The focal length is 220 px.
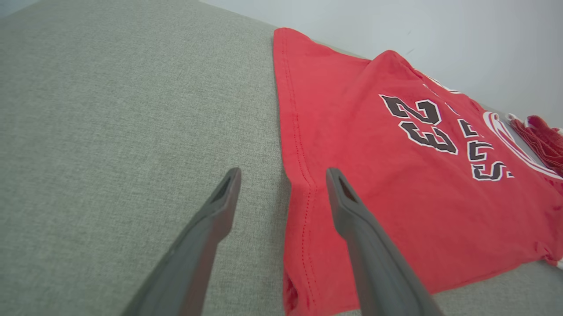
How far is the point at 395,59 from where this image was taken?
29.9 centimetres

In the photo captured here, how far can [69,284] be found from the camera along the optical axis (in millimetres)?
94

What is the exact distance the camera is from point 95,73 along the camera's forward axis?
0.535 ft

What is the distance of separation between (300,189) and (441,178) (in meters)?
0.150

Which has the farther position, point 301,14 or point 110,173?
point 301,14

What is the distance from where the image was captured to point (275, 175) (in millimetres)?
150

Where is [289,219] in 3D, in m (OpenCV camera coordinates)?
(0.006, 0.041, 0.131)

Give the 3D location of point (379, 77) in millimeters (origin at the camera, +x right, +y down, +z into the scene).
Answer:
(130, -98, 279)

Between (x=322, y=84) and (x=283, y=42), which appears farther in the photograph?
(x=283, y=42)

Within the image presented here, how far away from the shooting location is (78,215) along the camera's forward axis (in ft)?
0.355

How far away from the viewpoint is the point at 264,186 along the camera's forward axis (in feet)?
0.471

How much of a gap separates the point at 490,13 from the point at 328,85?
51.5 cm

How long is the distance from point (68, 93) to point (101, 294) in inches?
5.40

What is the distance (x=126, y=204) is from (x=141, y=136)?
46 mm

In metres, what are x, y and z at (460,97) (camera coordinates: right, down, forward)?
(0.315, -0.095, 0.363)

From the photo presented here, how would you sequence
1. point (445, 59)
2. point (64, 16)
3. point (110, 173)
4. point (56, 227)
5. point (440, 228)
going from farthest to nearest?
point (445, 59) → point (64, 16) → point (440, 228) → point (110, 173) → point (56, 227)

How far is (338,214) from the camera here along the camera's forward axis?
3.20 inches

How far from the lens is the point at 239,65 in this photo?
8.51 inches

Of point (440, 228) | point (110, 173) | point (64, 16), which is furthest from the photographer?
point (64, 16)

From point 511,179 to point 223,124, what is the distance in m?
0.316

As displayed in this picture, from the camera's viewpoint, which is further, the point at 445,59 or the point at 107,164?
the point at 445,59

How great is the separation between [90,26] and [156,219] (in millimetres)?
219

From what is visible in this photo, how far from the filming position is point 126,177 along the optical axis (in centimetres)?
12.4
